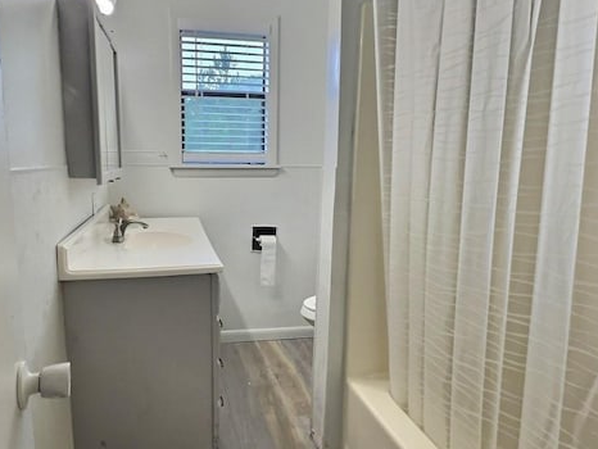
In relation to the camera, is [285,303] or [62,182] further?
[285,303]

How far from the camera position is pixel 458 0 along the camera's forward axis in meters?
1.14

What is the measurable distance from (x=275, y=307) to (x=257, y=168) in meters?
0.97

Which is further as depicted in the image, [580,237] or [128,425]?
[128,425]

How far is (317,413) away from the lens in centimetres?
189

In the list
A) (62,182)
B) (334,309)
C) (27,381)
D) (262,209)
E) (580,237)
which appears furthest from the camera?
(262,209)

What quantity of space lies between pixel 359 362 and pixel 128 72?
2086mm

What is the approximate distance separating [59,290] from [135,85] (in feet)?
5.32

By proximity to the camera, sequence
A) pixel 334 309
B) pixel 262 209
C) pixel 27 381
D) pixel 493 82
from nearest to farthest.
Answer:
1. pixel 27 381
2. pixel 493 82
3. pixel 334 309
4. pixel 262 209

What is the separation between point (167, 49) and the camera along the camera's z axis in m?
2.59

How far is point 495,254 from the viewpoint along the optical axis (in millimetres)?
1056

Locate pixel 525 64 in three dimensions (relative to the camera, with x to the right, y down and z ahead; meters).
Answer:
(0.48, -0.34, 0.97)

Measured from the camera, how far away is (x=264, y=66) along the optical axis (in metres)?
2.79

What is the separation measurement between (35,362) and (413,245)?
1.10 metres

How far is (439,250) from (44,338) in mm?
1128

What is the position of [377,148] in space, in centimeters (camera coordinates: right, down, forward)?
(29, -29, 168)

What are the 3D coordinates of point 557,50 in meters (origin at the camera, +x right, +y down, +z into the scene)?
(0.49, -0.33, 0.89)

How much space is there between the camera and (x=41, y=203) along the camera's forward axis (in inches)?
46.5

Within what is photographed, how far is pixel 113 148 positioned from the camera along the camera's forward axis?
6.90ft

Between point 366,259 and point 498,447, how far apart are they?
0.78 m

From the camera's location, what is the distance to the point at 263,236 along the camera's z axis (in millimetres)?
2877

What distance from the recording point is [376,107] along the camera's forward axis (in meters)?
1.66

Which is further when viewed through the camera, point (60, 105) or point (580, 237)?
point (60, 105)
